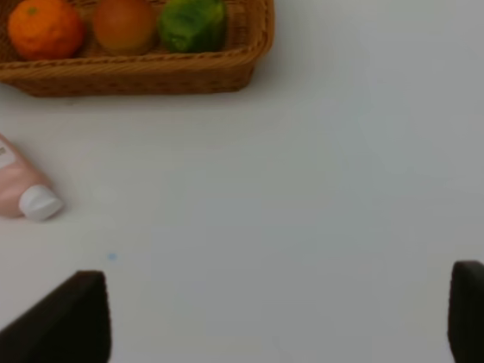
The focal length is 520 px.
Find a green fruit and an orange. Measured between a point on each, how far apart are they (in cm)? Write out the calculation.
Green fruit: pixel (193, 18), depth ≈ 49.2 cm
Orange: pixel (46, 25), depth ≈ 51.0 cm
Offset across the image ≈ 14.5 cm
Depth offset = 51.0 - 49.2 = 1.8 cm
Total distance = √(offset across the image² + depth offset²) = √(14.5² + 1.8²) = 14.6 cm
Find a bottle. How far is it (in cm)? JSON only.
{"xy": [18, 191], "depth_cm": 42.6}
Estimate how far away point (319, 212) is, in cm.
42.4
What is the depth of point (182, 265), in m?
0.40
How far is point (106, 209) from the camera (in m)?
0.44
